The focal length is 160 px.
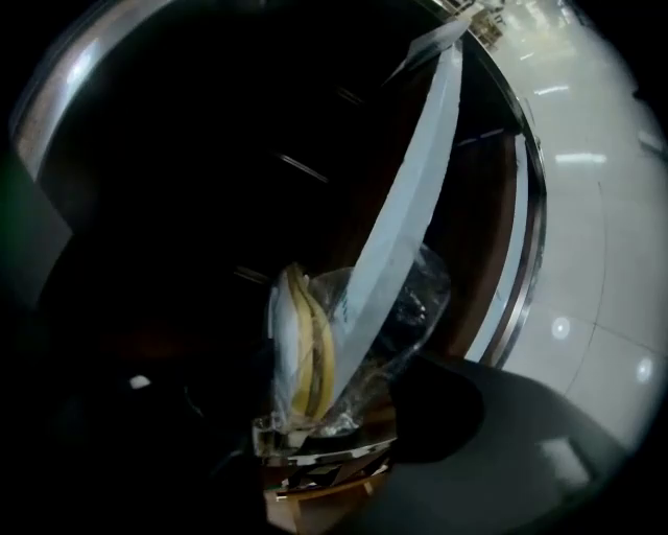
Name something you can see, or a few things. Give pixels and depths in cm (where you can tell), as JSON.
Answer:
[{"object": "slipper", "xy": [302, 345]}, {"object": "pale diagonal strip", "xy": [413, 198], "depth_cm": 9.6}]

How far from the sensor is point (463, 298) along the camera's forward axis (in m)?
0.27

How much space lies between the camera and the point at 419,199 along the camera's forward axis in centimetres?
9.6

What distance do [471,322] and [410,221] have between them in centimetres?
29.2

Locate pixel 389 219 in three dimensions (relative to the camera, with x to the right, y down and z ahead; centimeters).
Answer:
(3.9, -3.2, 10.4)

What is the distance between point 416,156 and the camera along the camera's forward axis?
10.3 centimetres

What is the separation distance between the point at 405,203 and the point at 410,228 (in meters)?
0.02

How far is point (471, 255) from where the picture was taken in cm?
28.4

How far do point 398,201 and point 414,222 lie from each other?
0.02m

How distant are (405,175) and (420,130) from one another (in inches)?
2.30

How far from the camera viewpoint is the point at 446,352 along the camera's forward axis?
254 millimetres

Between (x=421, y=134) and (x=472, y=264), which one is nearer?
(x=421, y=134)

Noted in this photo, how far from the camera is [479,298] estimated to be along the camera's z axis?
0.793 feet

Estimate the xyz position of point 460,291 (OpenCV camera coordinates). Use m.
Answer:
(0.270, 0.053, 0.280)

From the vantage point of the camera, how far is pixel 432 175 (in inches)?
3.80

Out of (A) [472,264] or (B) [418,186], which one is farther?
(A) [472,264]

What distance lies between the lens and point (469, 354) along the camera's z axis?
218 millimetres
